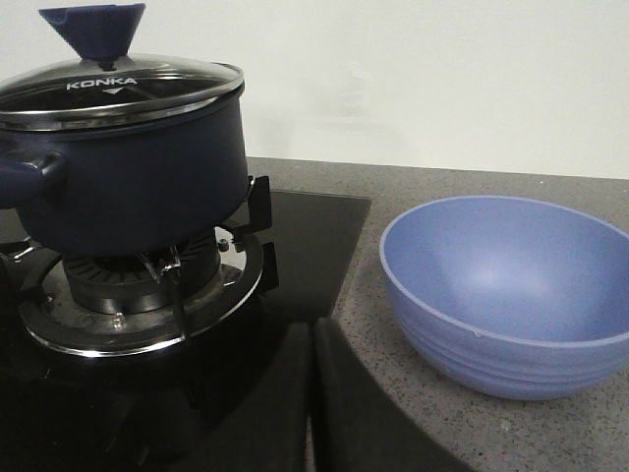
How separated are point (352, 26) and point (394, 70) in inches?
2.61

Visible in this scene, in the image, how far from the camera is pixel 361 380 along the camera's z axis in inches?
3.37

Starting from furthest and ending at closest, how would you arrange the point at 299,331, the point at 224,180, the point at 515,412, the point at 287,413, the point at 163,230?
the point at 224,180 > the point at 163,230 > the point at 515,412 > the point at 299,331 > the point at 287,413

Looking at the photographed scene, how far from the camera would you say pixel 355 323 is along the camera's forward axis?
338 mm

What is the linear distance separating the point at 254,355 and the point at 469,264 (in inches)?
6.21

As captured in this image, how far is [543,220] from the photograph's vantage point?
324 millimetres

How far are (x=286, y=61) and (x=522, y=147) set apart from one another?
0.947 feet

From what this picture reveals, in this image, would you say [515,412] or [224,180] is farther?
[224,180]

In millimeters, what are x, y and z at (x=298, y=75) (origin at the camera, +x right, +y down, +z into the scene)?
(-23, -175, 562)

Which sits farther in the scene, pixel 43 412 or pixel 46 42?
pixel 46 42

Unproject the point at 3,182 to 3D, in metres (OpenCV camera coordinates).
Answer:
(-0.156, -0.021, 0.240)

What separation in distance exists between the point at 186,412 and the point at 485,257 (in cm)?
21.6

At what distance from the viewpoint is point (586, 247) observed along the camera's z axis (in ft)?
1.015

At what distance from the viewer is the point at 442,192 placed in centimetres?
51.0

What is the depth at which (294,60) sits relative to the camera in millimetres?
554

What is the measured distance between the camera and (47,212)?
283 mm

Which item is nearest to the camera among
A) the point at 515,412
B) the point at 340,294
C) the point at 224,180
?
the point at 515,412

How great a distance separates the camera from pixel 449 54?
520 millimetres

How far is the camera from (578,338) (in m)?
0.299

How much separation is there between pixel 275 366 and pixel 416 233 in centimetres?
25.3

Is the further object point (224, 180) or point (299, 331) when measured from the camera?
point (224, 180)

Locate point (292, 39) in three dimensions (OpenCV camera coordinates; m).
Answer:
(-0.029, -0.209, 0.544)

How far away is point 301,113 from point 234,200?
0.273 meters
